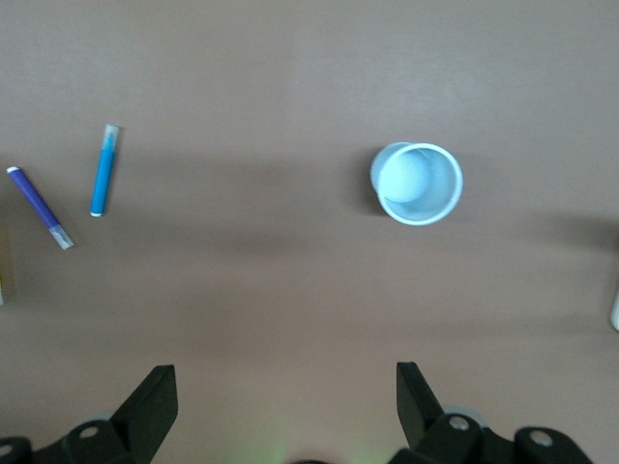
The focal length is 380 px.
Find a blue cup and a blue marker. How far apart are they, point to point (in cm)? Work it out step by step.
Blue cup: pixel (416, 178), depth: about 49.2 cm
Blue marker: pixel (102, 183), depth: about 51.4 cm
Offset across the image: about 42.8 cm
Depth offset = 51.4 - 49.2 = 2.2 cm
Distance = sqrt(offset across the image^2 + depth offset^2) = sqrt(42.8^2 + 2.2^2) = 42.9 cm
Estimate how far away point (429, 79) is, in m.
0.46
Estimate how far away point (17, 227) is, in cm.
55.4
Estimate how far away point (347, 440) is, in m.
0.62
